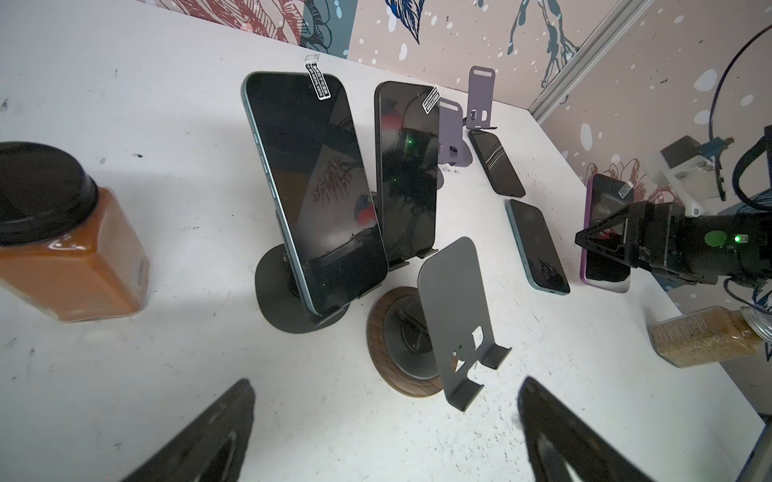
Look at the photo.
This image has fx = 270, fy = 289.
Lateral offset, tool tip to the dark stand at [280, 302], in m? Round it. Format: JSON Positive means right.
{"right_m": -0.09}
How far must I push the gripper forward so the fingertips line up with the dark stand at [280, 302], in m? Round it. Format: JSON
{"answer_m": 0.12}
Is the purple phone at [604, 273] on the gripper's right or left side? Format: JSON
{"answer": "right"}
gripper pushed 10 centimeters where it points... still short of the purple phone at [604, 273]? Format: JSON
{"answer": true}
